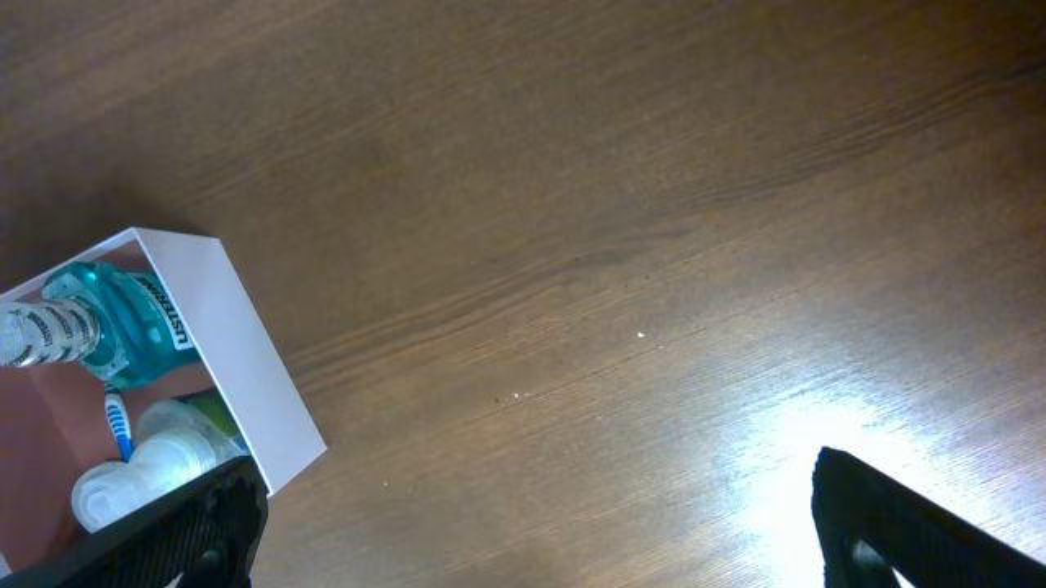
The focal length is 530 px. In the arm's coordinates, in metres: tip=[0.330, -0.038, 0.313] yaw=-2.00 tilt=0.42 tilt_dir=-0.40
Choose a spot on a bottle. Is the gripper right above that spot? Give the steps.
Bottle: at (103, 324)
Spot straight below the gripper: (524, 334)
Error right in the image ≈ -0.226 m
Error up in the image ≈ 0.014 m
Image right, in the arm's axes = (cos(yaw), sin(yaw)) = (cos(-2.00), sin(-2.00)) = (-0.416, -0.909)
Image up, in the arm's axes = (-sin(yaw), cos(yaw)) = (0.909, -0.416)
Move = error right × image right + error up × image up = -0.226 × (-0.416, -0.909) + 0.014 × (0.909, -0.416) = (0.107, 0.200) m
Target = tip + move = (0.330, -0.038) + (0.107, 0.200) = (0.437, 0.162) m
Distance to move = √(0.107² + 0.200²) = 0.227 m
Lined up (within 0.02 m)? 0.227 ≥ 0.02, so no
